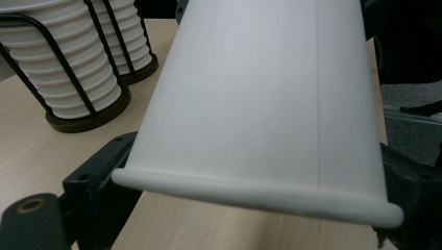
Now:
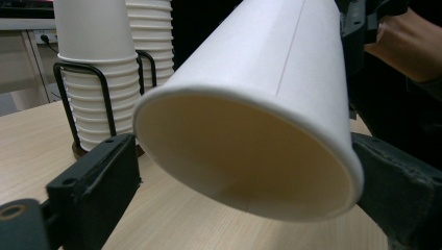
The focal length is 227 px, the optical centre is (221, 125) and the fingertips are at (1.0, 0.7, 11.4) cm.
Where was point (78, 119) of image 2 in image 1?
[38, 84]
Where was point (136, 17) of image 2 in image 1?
out of view
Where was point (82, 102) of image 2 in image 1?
[33, 64]
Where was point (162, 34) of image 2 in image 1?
out of view
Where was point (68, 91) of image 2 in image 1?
[12, 53]
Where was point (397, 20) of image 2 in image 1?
out of view
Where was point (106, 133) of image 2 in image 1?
[75, 96]
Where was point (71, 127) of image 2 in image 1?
[36, 96]
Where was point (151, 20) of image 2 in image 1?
out of view
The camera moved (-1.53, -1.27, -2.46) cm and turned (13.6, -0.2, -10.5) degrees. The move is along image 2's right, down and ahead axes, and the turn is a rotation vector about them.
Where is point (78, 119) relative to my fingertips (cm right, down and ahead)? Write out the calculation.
Match in image 1: (38, 84)
Lens distortion: small
With the camera's turn undone = (38, 84) rotated by (-13.6, 0.2, 10.5) degrees = (50, 107)
Parallax in x = 50 - 78 = -28 px
Pixels from centre = 50 - 221 = -171 px
Depth = (focal length * move right - pixels from centre * move ahead) / parallax = (227 * (-1.53) - (-171) * (-2.46)) / (-28) = (-347.31 - 420.66) / (-28) = -767.97 / (-28) = 27.4 cm
Right of the camera = (x - centre x) * depth / focal length = (78 - 221) * 27.4 / 227 = -17.3 cm
Down from the camera = (y - centre y) * depth / focal length = (119 - 125) * 27.4 / 227 = -0.7 cm
From the fingertips = (right, down, depth) - fingertips = (-17.3, -0.7, 27.4) - (1.0, 0.7, 11.4) = (-18.3, -1.4, 16.0) cm
If I closed now, would that point be between the fingertips? no
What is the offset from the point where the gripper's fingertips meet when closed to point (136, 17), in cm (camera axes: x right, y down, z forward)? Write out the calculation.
Match in image 1: out of view, so can't triangulate
Depth ~ 28.3 cm
Right of the camera ~ -10.7 cm
Down from the camera ~ -13.6 cm
From the fingertips = (right, down, depth) - fingertips = (-10.7, -13.6, 28.3) - (1.0, 0.7, 11.4) = (-11.7, -14.3, 16.9) cm
If I closed now, would that point be between the fingertips? no
